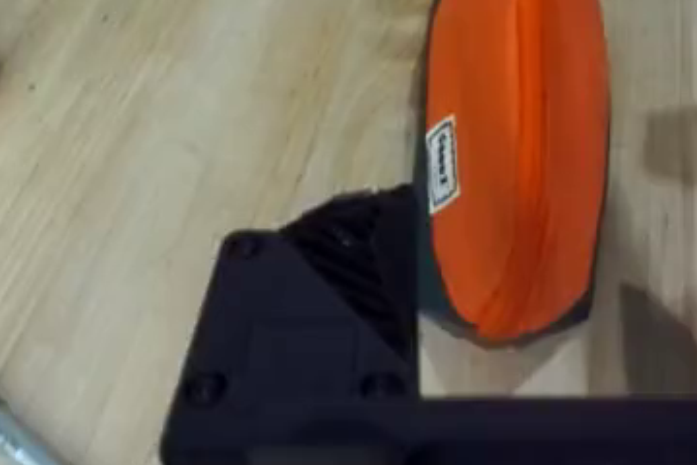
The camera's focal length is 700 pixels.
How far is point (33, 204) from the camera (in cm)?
31.8
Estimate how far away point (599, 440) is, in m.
0.083
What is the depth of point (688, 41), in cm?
38.7
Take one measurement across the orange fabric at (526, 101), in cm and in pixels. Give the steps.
True span ≈ 7.5 cm
Edges: (426, 101), (606, 101)
Span in pixels = 606 − 426 = 180 px
